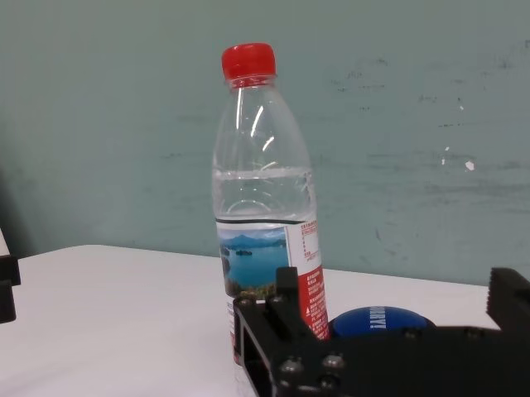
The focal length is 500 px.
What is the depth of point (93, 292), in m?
0.631
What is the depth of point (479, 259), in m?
0.514
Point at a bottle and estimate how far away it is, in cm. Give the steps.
Position in the image: (262, 181)
Edge pixels: (213, 198), (313, 188)
Apparent size = √((313 − 213)² + (198 − 188)²) = 100 px
Physical size ≈ 6.0 cm
Depth = focal length × physical size / apparent size = 500 × 6.0 / 100 = 30.0 cm
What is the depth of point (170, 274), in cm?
68.1
